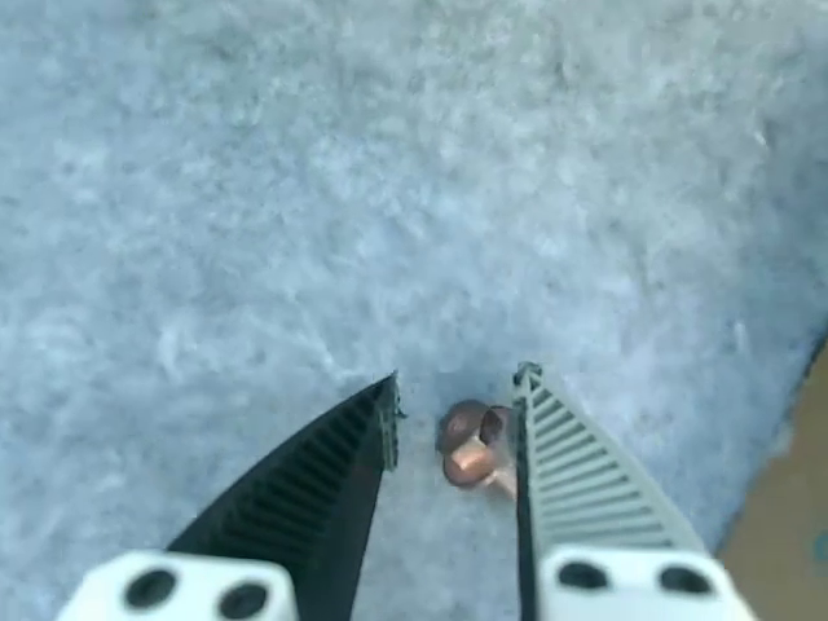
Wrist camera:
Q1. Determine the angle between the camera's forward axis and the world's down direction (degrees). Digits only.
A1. 17

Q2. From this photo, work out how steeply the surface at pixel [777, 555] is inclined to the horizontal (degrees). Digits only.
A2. 89

